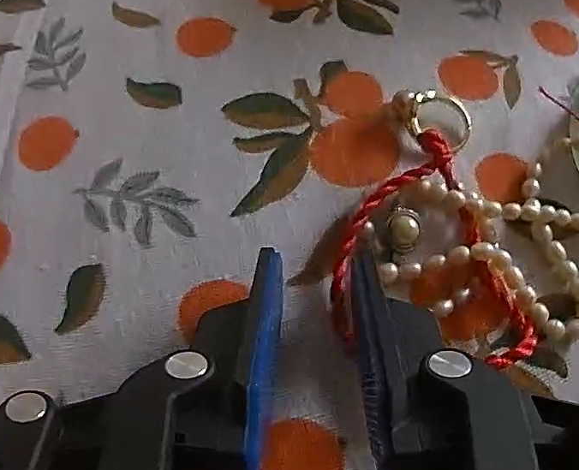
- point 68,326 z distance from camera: 13.0 centimeters
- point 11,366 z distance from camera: 12.5 centimeters
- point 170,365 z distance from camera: 8.2 centimeters
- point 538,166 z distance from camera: 15.0 centimeters
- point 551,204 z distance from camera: 14.7 centimeters
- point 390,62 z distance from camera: 17.0 centimeters
